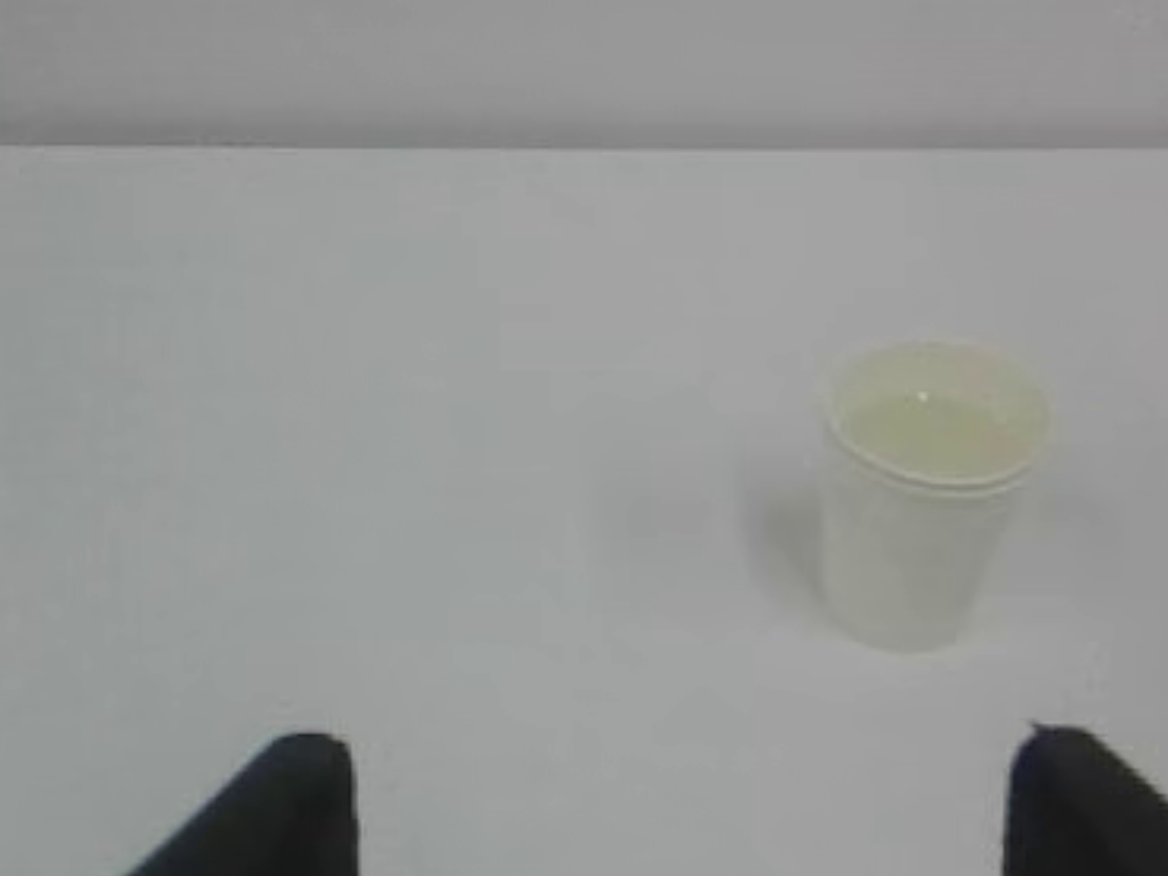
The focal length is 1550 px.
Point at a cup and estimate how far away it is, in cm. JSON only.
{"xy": [938, 425], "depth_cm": 50.6}
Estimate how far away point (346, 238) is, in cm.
67.6
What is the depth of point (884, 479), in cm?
46.2
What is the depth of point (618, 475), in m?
0.568
